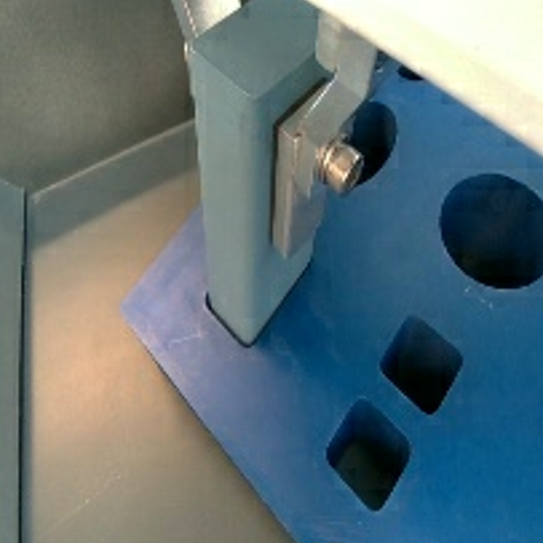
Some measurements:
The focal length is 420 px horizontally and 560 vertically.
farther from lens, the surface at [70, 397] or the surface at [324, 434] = surface at [70, 397]
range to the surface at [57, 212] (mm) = 279
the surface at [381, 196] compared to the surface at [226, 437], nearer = surface at [226, 437]
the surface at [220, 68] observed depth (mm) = 104
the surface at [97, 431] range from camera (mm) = 216
